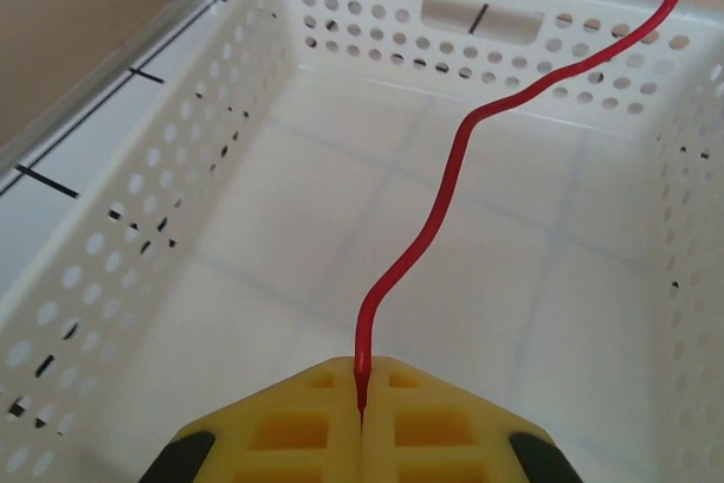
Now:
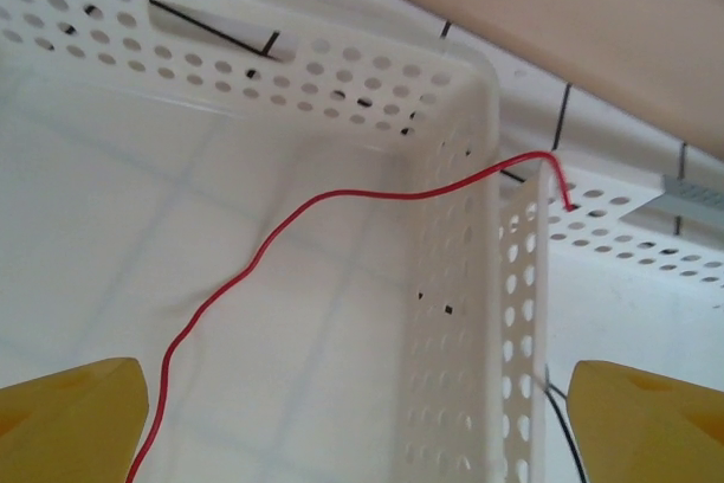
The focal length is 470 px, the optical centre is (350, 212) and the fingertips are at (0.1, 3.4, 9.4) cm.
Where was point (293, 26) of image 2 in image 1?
[540, 5]
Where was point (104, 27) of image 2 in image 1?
[383, 25]
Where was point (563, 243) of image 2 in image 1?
out of view
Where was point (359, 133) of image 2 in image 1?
[583, 112]
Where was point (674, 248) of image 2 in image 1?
out of view
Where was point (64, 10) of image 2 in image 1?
[357, 13]
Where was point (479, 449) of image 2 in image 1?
out of view
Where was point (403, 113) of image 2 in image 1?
[634, 85]
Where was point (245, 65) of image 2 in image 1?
[490, 48]
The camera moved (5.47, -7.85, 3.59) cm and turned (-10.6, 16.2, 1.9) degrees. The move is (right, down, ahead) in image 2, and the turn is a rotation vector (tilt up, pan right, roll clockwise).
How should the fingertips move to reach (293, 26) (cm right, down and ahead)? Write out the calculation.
In image 1: (540, 5)
Lens distortion: small
With the camera's turn undone = (540, 5) rotated by (10.6, -16.2, -1.9) degrees = (401, -94)
Parallax in y = -94 - 26 = -120 px
Pixels from centre = -94 - 212 = -306 px
Depth = (focal length * move down - pixels from centre * move ahead) / parallax = (470 * (-7.85) - (-306) * 3.59) / (-120) = (-3689.5 - (-1098.54)) / (-120) = -2590.96 / (-120) = 21.6 cm
Right of the camera = (x - centre x) * depth / focal length = (293 - 350) * 21.6 / 470 = -2.6 cm
Down from the camera = (y - centre y) * depth / focal length = (26 - 212) * 21.6 / 470 = -8.5 cm
Offset = (right, down, depth) - fingertips = (-2.6, -8.5, 21.6) - (0.1, 3.4, 9.4) = (-2.7, -11.9, 12.2) cm
Is that point where the fingertips would close? no
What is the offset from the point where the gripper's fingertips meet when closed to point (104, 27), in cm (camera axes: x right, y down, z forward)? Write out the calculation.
In image 1: (383, 25)
Lens distortion: small
With the camera's turn undone = (383, 25) rotated by (10.6, -16.2, -1.9) degrees = (236, -90)
Parallax in x = 236 - 104 = 132 px
Pixels from centre = 236 - 350 = -114 px
Depth = (focal length * move right - pixels from centre * move ahead) / parallax = (470 * 5.47 - (-114) * 3.59) / 132 = (2570.9 - (-409.26)) / 132 = 2980.16 / 132 = 22.6 cm
Right of the camera: about -12.0 cm
Down from the camera: about -9.0 cm
Offset = (right, down, depth) - fingertips = (-12.0, -9.0, 22.6) - (0.1, 3.4, 9.4) = (-12.1, -12.4, 13.2) cm
Is that point where the fingertips would close? no
